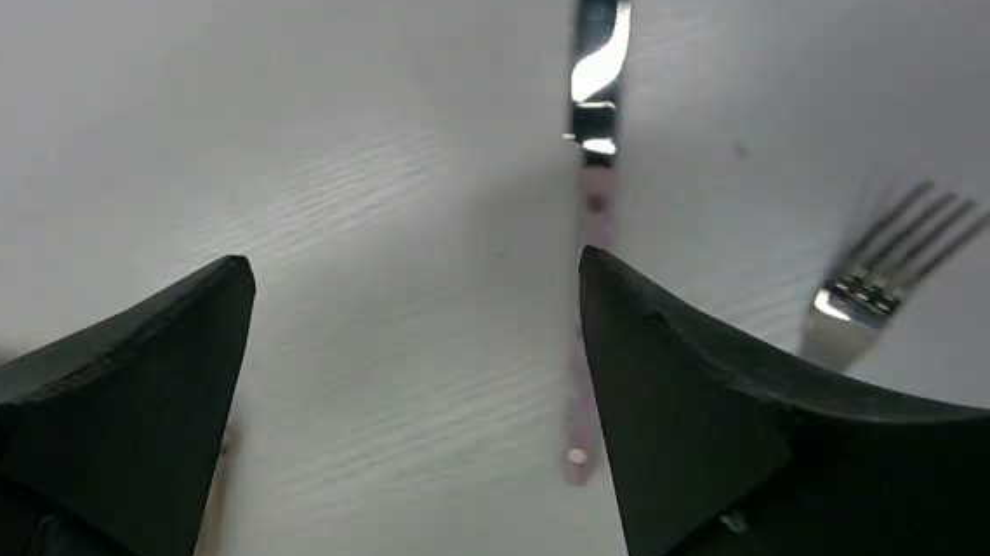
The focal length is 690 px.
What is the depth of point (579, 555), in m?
0.257
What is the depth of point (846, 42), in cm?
22.7
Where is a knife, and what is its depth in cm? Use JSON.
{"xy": [601, 26], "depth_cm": 24.3}
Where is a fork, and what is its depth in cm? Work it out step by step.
Position in the image: (923, 231)
Opposite edges: (852, 242), (908, 296)
Apparent size = sqrt((908 - 852)**2 + (296 - 242)**2) = 78 px
Actual size ~ 2.5 cm
Distance from the camera = focal length * actual size / apparent size = 690 * 2.5 / 78 = 22.1 cm
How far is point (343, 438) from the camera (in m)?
0.274
